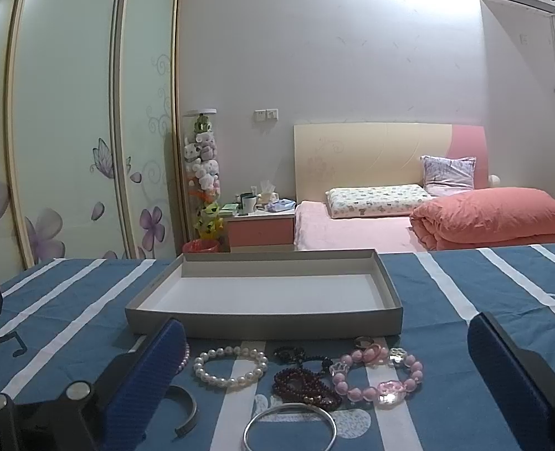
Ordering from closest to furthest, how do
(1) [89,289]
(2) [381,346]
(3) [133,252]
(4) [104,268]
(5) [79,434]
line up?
(5) [79,434] < (2) [381,346] < (1) [89,289] < (4) [104,268] < (3) [133,252]

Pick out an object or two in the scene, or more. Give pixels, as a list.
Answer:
- bangle (289, 436)

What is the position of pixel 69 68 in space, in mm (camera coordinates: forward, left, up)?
(1176, 942, 666)

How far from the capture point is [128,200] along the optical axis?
1.760 m

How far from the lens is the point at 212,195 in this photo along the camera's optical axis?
7.803 ft

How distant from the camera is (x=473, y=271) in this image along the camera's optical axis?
482mm

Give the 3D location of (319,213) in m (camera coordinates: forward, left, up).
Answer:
(2.167, -0.266, 0.080)

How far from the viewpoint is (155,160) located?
2121mm

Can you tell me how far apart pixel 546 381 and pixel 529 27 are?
3.376m

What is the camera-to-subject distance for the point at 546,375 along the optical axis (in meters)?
0.059

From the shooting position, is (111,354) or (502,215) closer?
(111,354)

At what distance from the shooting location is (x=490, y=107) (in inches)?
87.50

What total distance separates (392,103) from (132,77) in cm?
179.8

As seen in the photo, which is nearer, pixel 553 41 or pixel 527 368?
pixel 527 368

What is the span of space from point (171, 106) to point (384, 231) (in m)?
1.760

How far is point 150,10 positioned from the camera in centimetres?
181.2

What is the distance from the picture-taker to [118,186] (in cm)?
168.1

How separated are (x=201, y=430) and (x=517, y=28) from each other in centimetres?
331.9
